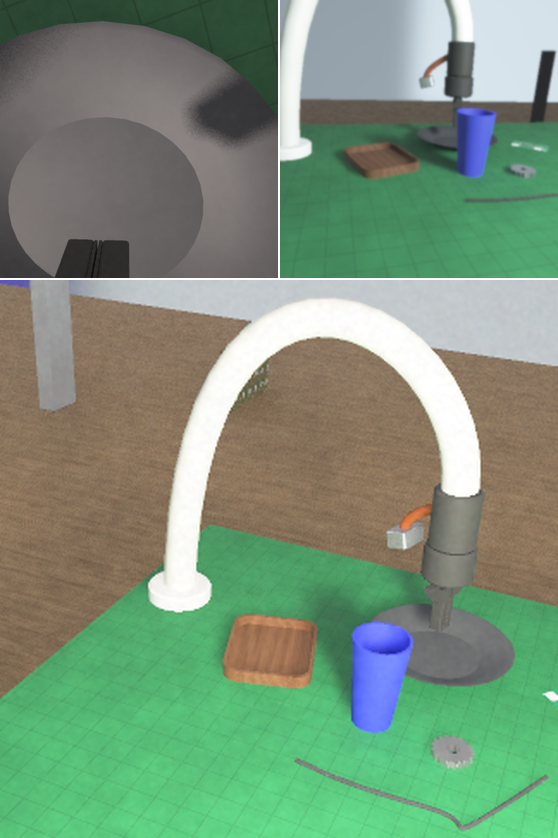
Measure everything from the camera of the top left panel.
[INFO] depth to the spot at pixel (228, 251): 14.4 centimeters
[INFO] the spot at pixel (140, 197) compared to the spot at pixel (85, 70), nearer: the spot at pixel (85, 70)
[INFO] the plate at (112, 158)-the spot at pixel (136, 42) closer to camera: the spot at pixel (136, 42)
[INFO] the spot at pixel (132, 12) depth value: 11.9 centimeters
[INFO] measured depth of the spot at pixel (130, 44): 10.4 centimeters
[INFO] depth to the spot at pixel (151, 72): 11.2 centimeters
